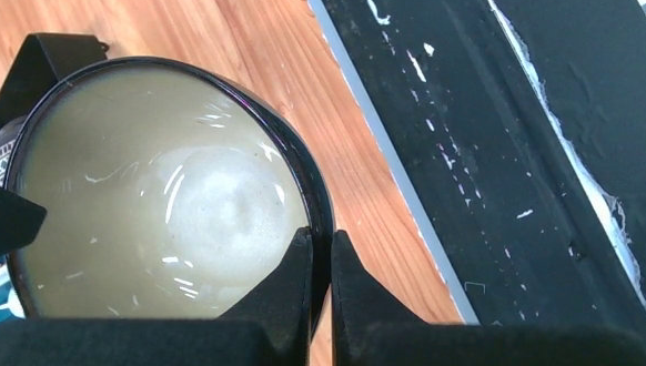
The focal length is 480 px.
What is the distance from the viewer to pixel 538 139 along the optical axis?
245 mm

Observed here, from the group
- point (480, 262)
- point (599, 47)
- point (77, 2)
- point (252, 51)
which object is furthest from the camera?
point (77, 2)

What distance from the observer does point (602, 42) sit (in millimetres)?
220

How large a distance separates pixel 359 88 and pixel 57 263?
0.635ft

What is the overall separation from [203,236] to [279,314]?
0.125 m

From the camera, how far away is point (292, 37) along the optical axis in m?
0.319

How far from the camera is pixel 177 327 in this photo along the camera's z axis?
0.112 feet

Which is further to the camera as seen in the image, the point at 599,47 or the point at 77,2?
the point at 77,2

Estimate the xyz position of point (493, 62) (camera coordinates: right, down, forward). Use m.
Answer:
(0.090, -0.063, 0.250)

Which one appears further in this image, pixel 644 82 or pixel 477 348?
pixel 644 82

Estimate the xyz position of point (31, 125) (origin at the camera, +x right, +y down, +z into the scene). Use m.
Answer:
(-0.100, -0.020, 0.163)

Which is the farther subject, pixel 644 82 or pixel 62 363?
pixel 644 82

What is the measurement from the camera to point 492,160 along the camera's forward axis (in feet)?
0.862

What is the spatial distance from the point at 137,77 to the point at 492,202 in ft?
0.646

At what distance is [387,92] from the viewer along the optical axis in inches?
11.41

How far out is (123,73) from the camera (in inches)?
6.09

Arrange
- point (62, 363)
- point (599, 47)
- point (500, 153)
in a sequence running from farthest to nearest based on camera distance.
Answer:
point (500, 153)
point (599, 47)
point (62, 363)

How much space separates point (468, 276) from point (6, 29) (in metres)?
0.555

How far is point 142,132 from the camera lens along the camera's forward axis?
7.03 inches

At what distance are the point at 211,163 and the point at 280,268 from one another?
9.2 centimetres

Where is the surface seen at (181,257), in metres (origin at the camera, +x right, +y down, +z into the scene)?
(-0.059, 0.031, 0.200)

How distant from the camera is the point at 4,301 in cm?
41.6

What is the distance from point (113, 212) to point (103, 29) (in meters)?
0.304
